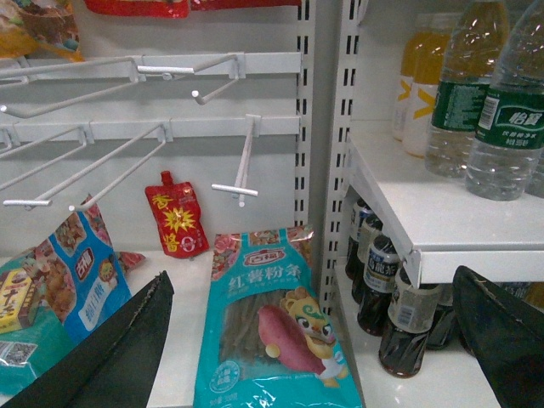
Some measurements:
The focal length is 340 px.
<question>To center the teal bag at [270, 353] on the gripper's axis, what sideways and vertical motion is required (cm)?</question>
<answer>Left by 1.8cm / down by 30.9cm</answer>
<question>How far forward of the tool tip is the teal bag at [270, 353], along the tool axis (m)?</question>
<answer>~0.209m</answer>
